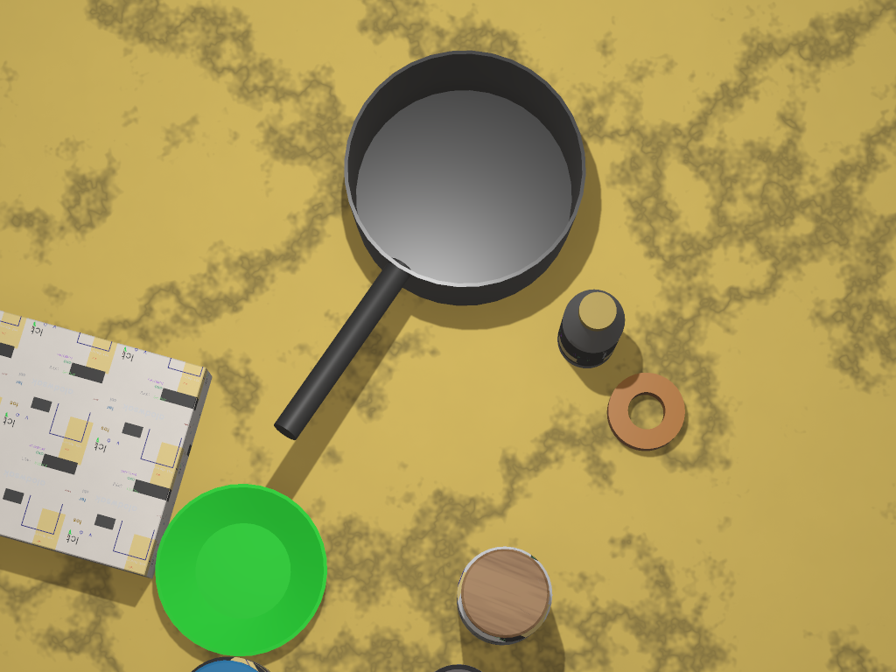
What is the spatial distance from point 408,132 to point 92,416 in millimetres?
371

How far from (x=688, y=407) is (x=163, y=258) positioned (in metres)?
0.473

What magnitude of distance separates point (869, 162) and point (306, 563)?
1.971 feet

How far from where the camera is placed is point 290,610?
2083mm

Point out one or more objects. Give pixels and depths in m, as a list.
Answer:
- pot [452, 193]: 2.144 m
- bottle [591, 328]: 1.974 m

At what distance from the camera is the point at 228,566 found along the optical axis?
2.096m

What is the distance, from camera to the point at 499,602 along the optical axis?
77.44 inches

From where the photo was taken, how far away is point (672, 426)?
6.886ft

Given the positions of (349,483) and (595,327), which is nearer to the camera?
(595,327)

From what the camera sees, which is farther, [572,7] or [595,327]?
[572,7]

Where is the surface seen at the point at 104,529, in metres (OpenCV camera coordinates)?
(-0.285, 0.161, 2.045)

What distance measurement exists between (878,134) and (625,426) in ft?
1.132

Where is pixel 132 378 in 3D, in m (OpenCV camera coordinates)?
(-0.264, 0.036, 2.064)

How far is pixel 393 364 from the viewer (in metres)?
2.126

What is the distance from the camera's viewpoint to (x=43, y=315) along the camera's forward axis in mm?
2132

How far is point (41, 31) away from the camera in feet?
7.117

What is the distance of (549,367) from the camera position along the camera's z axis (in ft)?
6.973
